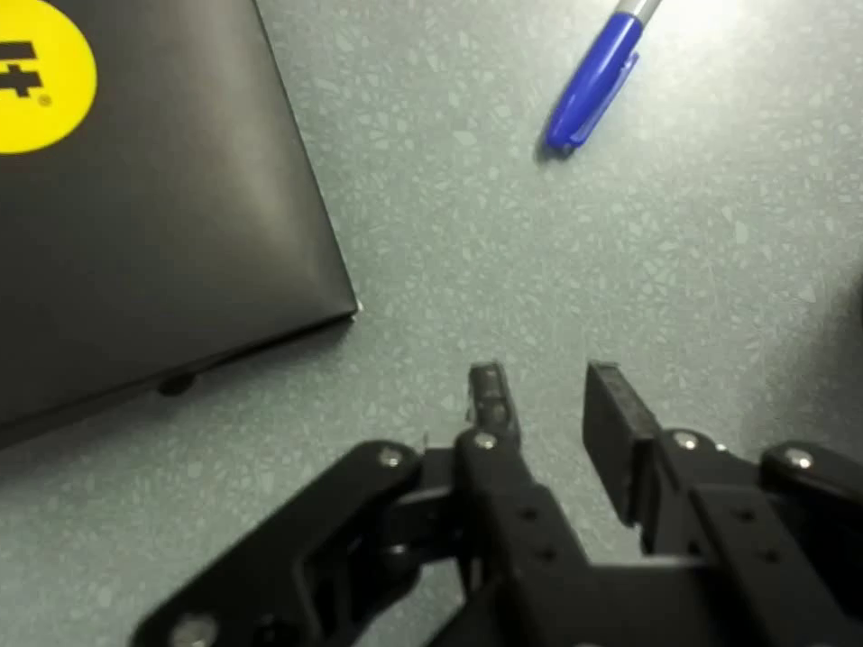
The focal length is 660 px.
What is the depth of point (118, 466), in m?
0.235
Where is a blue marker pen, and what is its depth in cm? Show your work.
Pixel: (610, 61)
Opposite edges: (582, 60), (621, 84)
Size in pixels = sqrt((621 - 582)**2 + (84 - 60)**2) = 46 px
Actual size ~ 1.7 cm
Distance from the camera = focal length * actual size / size in pixels = 660 * 1.7 / 46 = 24.4 cm
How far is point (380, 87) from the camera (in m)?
0.238
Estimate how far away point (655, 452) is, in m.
0.124
